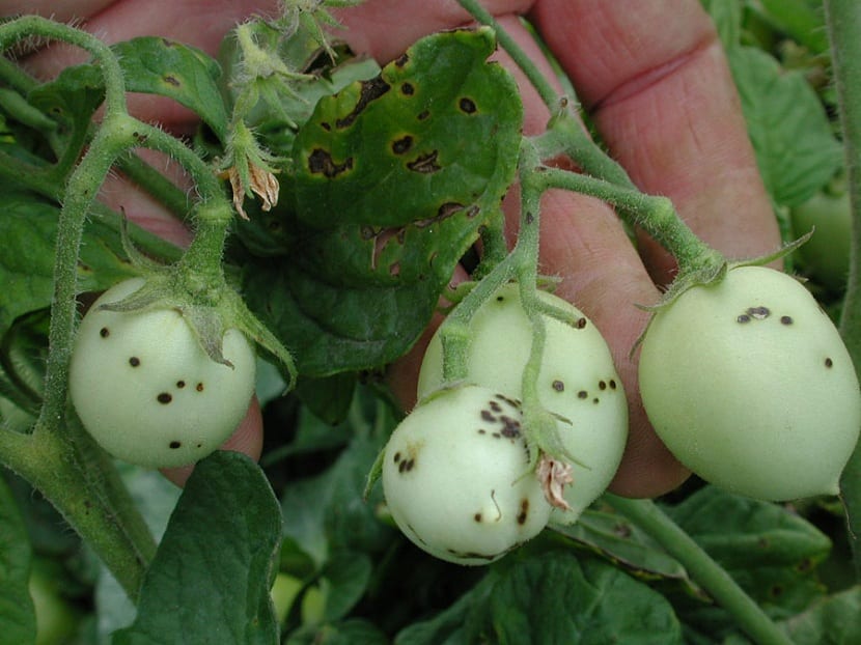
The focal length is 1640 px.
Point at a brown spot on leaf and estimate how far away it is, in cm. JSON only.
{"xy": [364, 100], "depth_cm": 27.6}
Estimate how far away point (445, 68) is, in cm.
26.9
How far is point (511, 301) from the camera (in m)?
0.275
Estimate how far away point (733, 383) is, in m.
0.259
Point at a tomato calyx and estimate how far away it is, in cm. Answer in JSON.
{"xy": [711, 278], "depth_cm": 26.8}
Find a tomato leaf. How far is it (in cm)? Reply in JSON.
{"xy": [390, 203], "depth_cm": 28.6}
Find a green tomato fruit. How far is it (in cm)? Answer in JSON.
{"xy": [559, 386], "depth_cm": 26.4}
